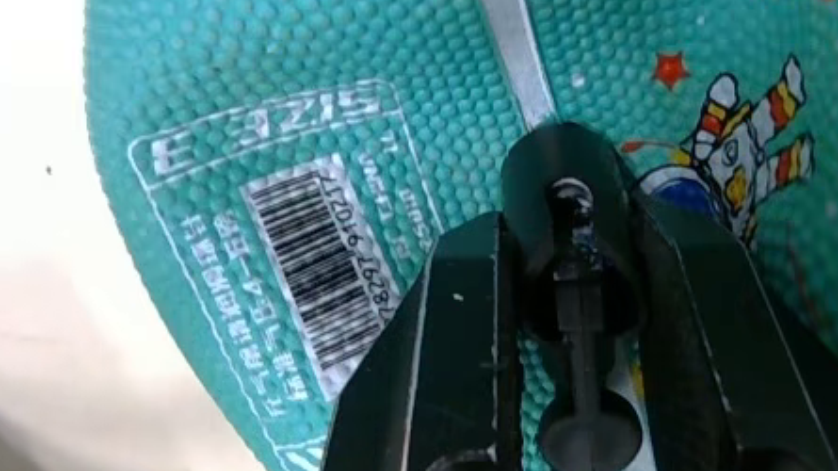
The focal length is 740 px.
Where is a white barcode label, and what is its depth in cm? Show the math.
Position in the image: (339, 292)
Endpoints: (285, 293), (381, 254)
Size in the image = √((381 − 285)² + (293 − 254)²) = 104 px
True size ≈ 1.3 cm
Distance = focal length × true size ÷ size in the image = 740 × 1.3 ÷ 104 = 9.2 cm
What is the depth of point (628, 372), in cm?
9.2
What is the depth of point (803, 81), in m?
0.084
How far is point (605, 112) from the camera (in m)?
0.103
